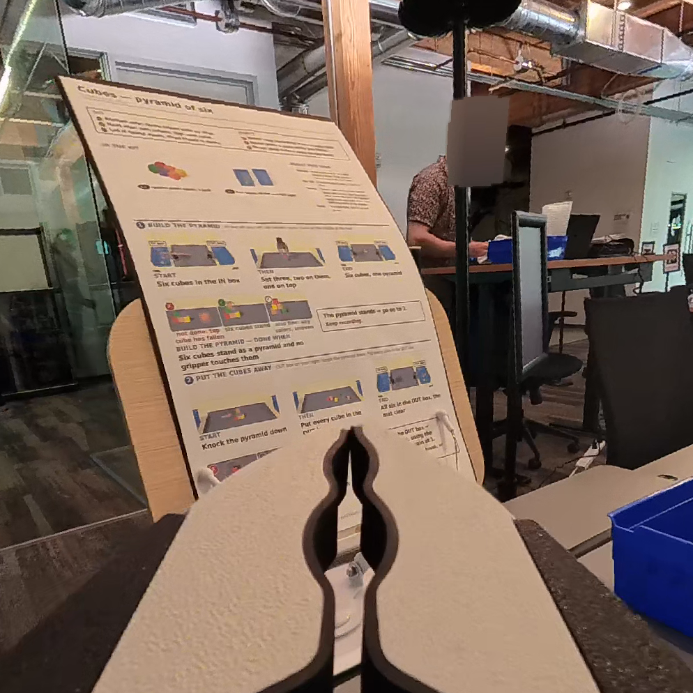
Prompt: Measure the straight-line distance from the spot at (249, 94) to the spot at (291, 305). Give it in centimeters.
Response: 426.8 cm.

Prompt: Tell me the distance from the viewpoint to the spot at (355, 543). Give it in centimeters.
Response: 44.5 cm.

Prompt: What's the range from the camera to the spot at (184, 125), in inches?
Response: 22.1 in.

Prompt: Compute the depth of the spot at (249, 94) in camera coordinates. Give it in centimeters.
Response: 440.2 cm.

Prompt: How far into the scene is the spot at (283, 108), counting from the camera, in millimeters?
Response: 5006 mm.

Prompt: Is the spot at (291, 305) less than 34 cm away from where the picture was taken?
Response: No.

